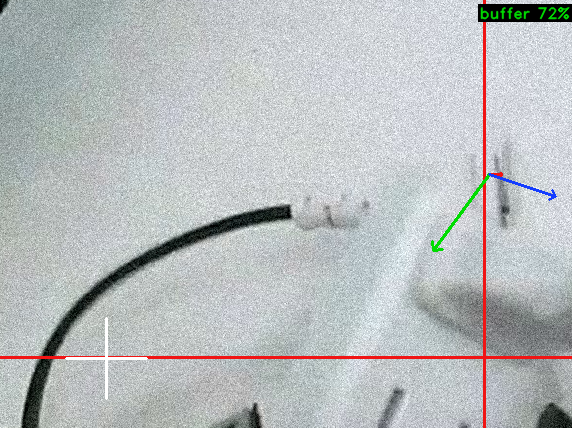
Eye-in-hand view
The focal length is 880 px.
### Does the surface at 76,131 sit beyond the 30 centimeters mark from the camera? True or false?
false

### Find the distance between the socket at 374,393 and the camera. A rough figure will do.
Close to 12 centimeters.

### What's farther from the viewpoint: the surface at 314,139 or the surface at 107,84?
The farther one is the surface at 107,84.

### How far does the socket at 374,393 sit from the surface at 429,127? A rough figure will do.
I get 9 centimeters.

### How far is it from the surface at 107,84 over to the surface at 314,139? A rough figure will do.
~7 centimeters

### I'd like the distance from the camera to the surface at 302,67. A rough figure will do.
About 21 centimeters from the camera.

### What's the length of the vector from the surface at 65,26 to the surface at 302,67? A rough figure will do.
It's about 8 centimeters.

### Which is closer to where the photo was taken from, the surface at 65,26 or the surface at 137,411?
The surface at 137,411 is closest.

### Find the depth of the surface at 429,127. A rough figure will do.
19 centimeters or so.

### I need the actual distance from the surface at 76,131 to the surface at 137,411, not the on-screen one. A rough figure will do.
Roughly 8 centimeters in a straight line.

